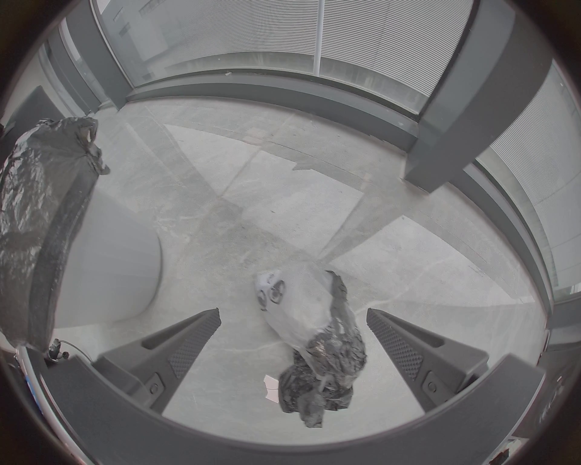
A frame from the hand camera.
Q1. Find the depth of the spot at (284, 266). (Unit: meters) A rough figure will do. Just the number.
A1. 0.22

